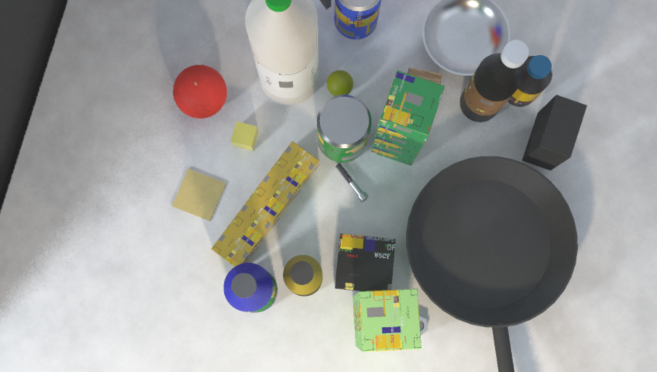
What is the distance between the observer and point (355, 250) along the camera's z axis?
1.131 m

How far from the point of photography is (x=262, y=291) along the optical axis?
1006mm

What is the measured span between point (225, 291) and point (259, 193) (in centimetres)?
17.2

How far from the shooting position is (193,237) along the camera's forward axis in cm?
116.1

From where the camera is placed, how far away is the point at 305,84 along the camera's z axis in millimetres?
1114

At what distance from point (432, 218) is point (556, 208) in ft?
0.576

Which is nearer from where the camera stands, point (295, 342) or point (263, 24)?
point (263, 24)

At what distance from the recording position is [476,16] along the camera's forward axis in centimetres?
121.1

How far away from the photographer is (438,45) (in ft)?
3.950

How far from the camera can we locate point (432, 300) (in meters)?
1.103

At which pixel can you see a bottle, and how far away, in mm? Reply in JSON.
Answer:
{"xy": [303, 275], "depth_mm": 1022}

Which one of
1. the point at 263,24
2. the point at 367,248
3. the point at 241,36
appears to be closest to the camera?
the point at 263,24

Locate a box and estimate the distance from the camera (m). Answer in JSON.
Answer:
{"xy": [407, 118], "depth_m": 0.987}

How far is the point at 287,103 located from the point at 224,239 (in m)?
0.223

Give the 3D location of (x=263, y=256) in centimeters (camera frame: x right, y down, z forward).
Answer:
(-9.4, 10.2, 115.7)

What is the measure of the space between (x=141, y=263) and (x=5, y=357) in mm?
229

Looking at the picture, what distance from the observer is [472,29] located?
121.0 cm

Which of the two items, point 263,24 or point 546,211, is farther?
point 546,211

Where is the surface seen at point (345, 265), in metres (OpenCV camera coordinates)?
(0.024, 0.112, 1.128)
